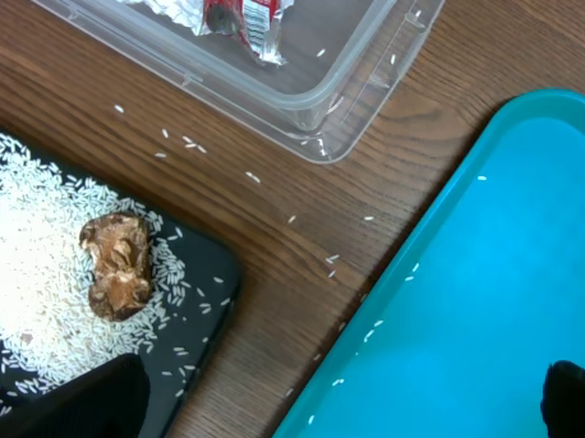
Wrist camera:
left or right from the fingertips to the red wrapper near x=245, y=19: left
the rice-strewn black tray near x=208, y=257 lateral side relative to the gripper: left
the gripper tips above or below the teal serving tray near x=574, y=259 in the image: below
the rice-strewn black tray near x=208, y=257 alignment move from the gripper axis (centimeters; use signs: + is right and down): -9.0, 6.3
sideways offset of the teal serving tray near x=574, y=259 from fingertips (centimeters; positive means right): 15.4
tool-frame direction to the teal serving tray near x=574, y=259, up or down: down
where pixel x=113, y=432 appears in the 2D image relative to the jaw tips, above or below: below
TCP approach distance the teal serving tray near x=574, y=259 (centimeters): 17.3
